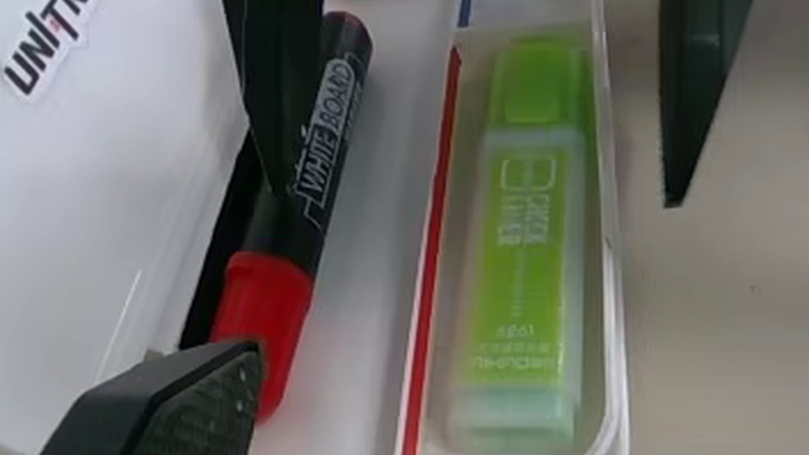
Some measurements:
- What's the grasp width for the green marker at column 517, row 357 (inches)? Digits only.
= 0.9
